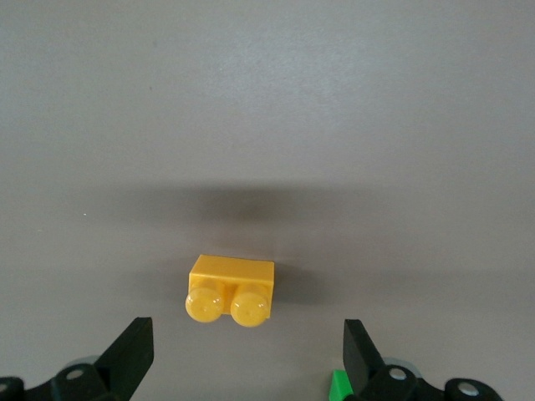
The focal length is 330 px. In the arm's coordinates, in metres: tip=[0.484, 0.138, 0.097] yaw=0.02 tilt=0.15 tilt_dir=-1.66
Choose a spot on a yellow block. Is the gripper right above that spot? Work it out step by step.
Yellow block: at (230, 291)
Going straight down, the gripper lands at: (259, 248)
Error right in the image ≈ -0.020 m
Error up in the image ≈ -0.017 m
Image right, in the arm's axes = (cos(yaw), sin(yaw)) = (cos(0.02), sin(0.02)) = (1.000, 0.020)
Image up, in the arm's axes = (-sin(yaw), cos(yaw)) = (-0.020, 1.000)
Move = error right × image right + error up × image up = -0.020 × (1.000, 0.020) + (-0.017) × (-0.020, 1.000) = (-0.020, -0.017) m
New position = tip + move = (0.484, 0.138) + (-0.020, -0.017) = (0.464, 0.121) m
Distance to move = √((-0.020)² + (-0.017)²) = 0.026 m
Lined up (within 0.02 m)? 0.026 ≥ 0.02, so no
